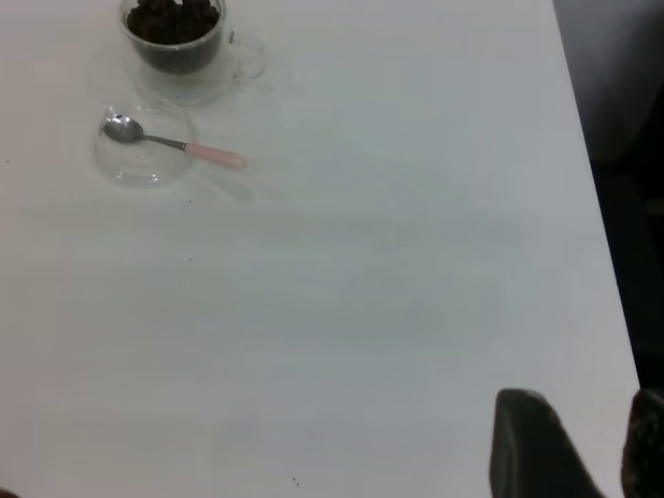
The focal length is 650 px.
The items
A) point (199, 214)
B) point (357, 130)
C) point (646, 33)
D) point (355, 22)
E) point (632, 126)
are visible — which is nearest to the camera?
point (199, 214)

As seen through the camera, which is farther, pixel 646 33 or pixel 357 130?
pixel 646 33

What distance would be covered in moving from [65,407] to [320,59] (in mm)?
373

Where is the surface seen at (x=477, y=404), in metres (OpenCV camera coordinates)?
(0.103, 0.111, 0.467)

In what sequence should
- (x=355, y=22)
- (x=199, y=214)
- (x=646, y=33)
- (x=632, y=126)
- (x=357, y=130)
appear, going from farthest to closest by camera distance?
(x=632, y=126) → (x=646, y=33) → (x=355, y=22) → (x=357, y=130) → (x=199, y=214)

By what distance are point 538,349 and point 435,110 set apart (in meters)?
0.23

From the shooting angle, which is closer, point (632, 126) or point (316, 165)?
point (316, 165)

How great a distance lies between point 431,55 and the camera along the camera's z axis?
627mm

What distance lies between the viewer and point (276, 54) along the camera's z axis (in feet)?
2.02

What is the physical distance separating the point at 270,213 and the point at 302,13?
9.07 inches

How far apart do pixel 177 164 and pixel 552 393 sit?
0.35 meters

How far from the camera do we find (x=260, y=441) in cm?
44.5

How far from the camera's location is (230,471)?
1.428ft

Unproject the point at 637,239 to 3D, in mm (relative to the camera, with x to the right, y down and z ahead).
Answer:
(437, -14, 950)

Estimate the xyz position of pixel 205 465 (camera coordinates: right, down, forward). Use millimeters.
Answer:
(-85, 144, 436)

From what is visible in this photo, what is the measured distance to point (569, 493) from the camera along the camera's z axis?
88 millimetres

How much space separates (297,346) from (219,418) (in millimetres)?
75

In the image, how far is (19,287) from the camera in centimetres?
49.0

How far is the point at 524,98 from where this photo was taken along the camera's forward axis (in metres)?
0.61

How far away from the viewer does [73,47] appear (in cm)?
60.5

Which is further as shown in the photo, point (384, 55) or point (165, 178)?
point (384, 55)

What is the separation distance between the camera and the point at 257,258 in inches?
20.19

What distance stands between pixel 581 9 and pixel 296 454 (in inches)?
28.58
